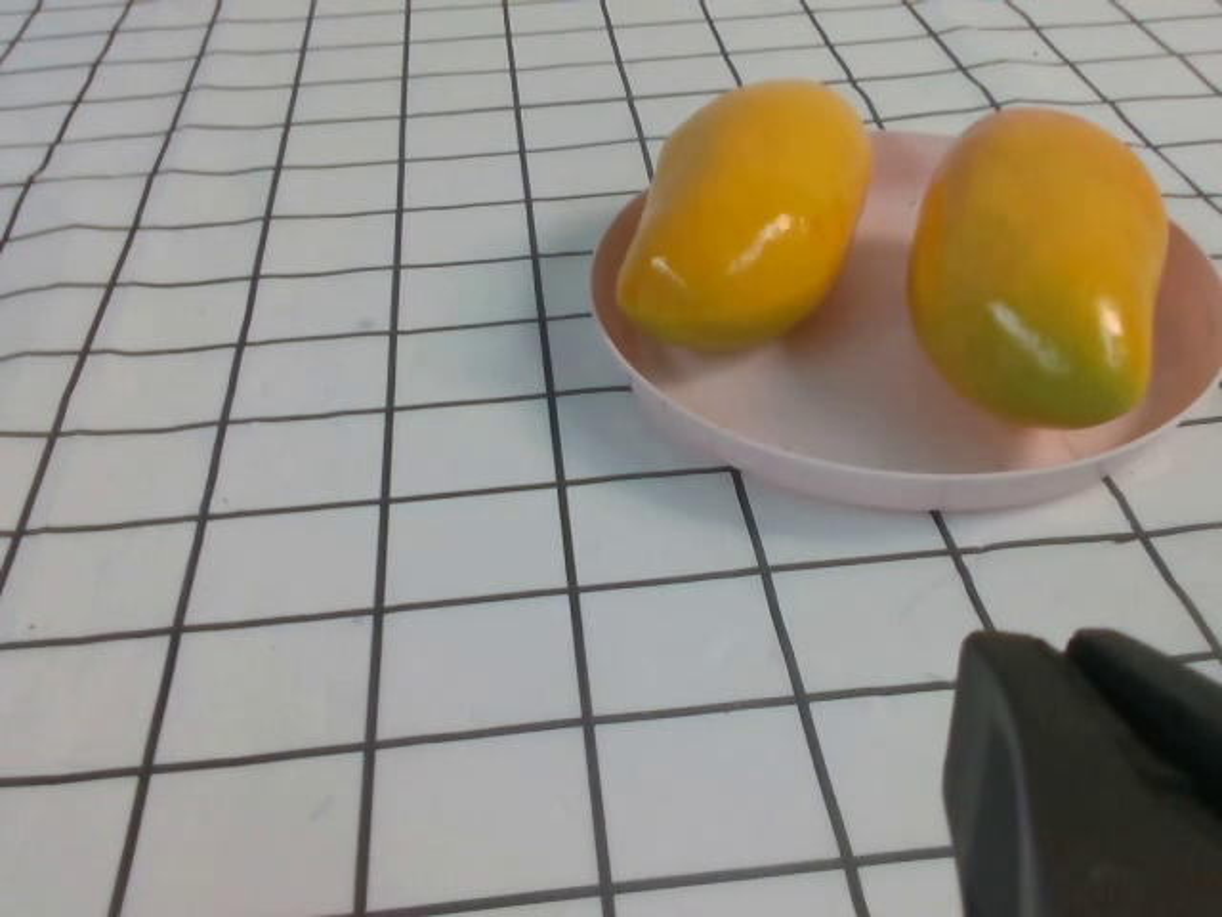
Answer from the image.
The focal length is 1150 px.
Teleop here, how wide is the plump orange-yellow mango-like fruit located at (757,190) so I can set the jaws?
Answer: 2.4 inches
